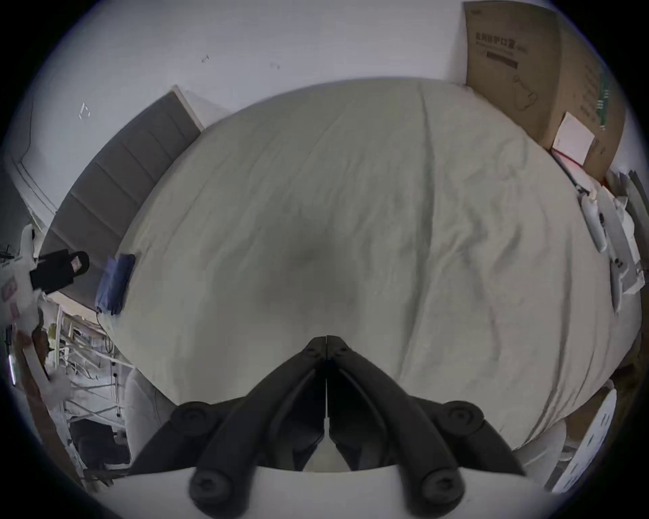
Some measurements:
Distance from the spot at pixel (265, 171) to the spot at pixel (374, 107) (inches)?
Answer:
13.5 in
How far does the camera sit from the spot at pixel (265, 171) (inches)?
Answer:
13.4 in
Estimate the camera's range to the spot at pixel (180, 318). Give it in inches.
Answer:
9.3 in
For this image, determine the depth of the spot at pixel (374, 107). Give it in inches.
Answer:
15.5 in
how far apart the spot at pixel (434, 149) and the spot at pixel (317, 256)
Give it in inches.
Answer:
11.1 in
